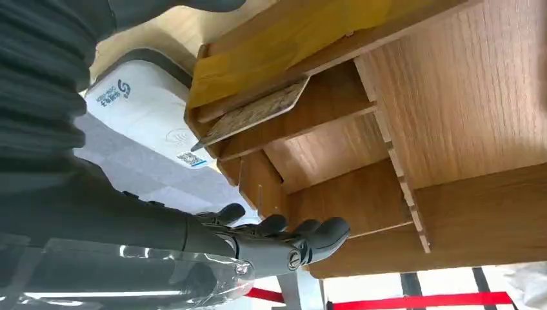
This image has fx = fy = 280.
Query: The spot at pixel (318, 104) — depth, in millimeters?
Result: ~155 mm
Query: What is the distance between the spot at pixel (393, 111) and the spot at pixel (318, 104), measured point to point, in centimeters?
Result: ~6.1 cm
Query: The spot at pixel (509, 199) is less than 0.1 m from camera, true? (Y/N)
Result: N
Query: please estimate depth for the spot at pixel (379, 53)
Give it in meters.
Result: ~0.162 m
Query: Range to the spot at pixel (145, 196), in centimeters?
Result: ~254.4 cm
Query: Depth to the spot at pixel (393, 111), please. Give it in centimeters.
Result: ~18.3 cm
